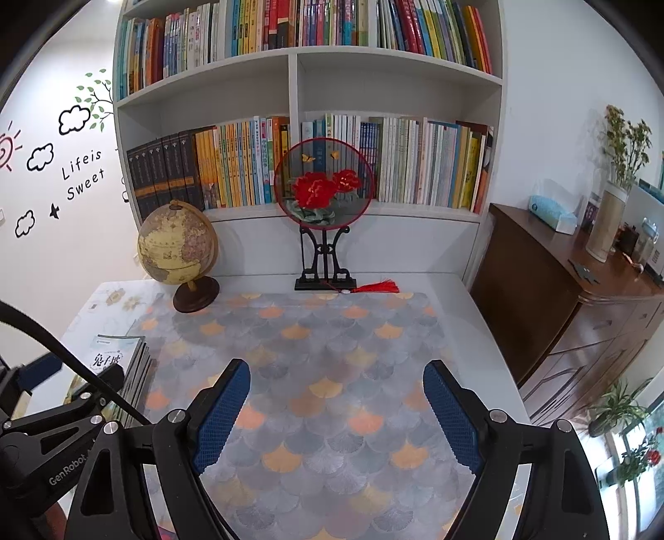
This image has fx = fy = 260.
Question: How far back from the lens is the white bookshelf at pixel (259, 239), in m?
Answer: Its depth is about 0.624 meters.

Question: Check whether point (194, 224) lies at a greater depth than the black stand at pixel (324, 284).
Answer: no

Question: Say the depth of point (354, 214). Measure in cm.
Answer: I'd estimate 52.7 centimeters.

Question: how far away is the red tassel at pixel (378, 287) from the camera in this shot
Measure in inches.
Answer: Depth: 25.2 inches.

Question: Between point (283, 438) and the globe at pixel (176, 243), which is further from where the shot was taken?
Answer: Probably the globe at pixel (176, 243).

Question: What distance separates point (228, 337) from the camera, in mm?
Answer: 498 millimeters or so.

